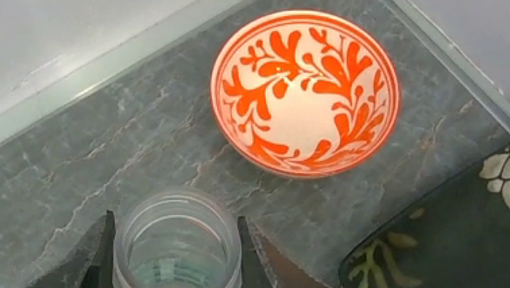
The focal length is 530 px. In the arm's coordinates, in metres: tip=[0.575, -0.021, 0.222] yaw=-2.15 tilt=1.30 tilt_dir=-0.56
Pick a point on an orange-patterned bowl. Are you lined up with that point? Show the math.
Orange-patterned bowl: at (305, 88)
Where the gripper would land if lowered straight down: (187, 254)
Error right in the image ≈ 0.073 m
Error up in the image ≈ 0.154 m
Image right, in the arm's axes = (cos(yaw), sin(yaw)) = (cos(-2.15), sin(-2.15)) = (-0.547, -0.837)
Image up, in the arm's axes = (-sin(yaw), cos(yaw)) = (0.837, -0.547)
Move = error right * image right + error up * image up = 0.073 * (-0.547, -0.837) + 0.154 * (0.837, -0.547) = (0.089, -0.145) m
Target = tip + move = (0.575, -0.021) + (0.089, -0.145) = (0.664, -0.166) m
Length of the move = sqrt(0.089^2 + (-0.145)^2) = 0.170 m
Lined up (within 0.02 m)? 0.170 >= 0.02, so no
